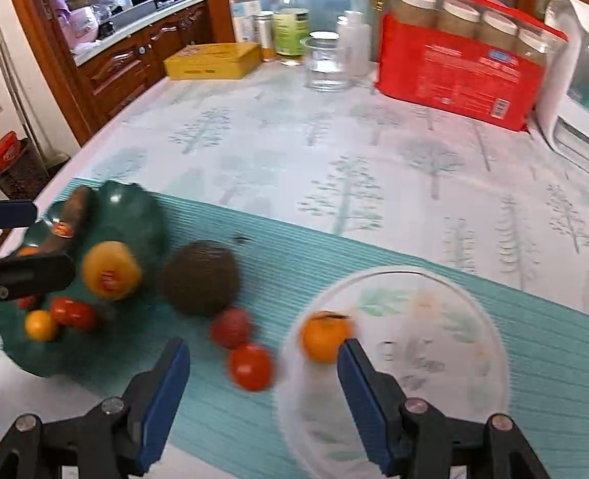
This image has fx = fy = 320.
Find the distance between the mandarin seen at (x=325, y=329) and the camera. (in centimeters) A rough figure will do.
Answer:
About 21 cm.
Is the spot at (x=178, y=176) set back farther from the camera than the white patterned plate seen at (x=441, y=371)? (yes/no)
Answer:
Yes.
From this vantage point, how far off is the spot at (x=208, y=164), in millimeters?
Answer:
About 380 mm.
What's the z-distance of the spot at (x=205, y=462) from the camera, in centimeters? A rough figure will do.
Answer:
Depth: 18 cm.
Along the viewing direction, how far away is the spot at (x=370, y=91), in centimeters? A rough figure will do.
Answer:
The spot at (x=370, y=91) sits about 49 cm away.
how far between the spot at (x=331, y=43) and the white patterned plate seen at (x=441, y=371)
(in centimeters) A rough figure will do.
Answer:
Best guess: 57 cm.
